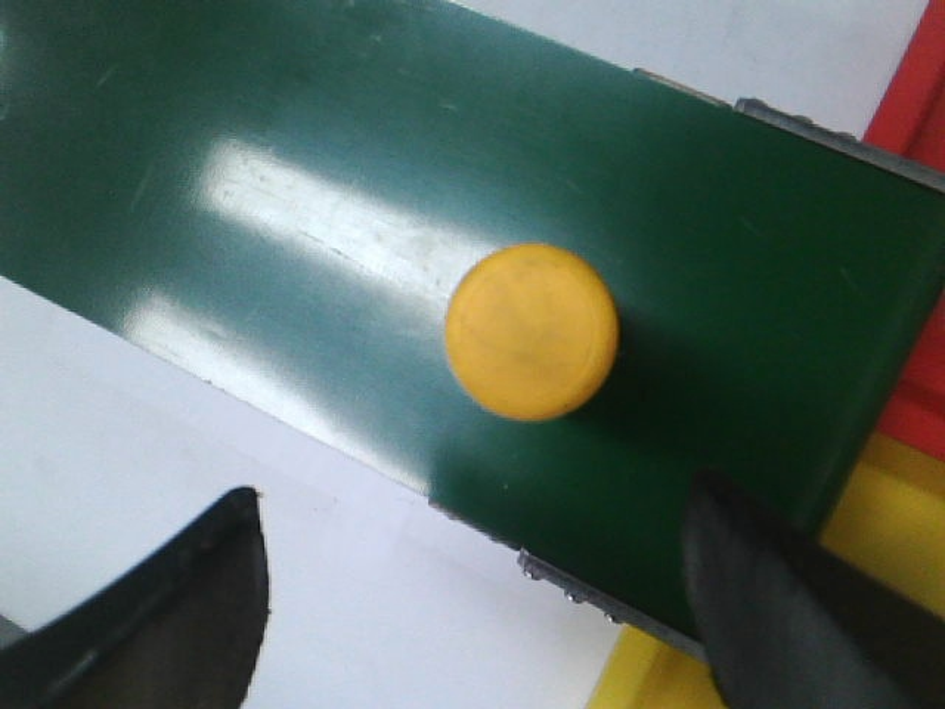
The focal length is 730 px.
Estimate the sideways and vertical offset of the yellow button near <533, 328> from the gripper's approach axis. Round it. It's 1 centimetre to the right and 2 centimetres up.
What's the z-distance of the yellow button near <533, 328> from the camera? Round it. Its depth is about 15 centimetres.
